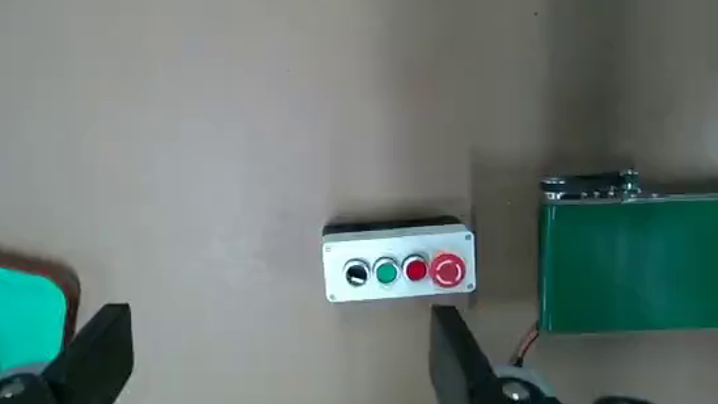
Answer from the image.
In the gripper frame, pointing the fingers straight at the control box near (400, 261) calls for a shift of 101 mm to the right and 128 mm down.
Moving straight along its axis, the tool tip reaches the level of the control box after 404 mm.
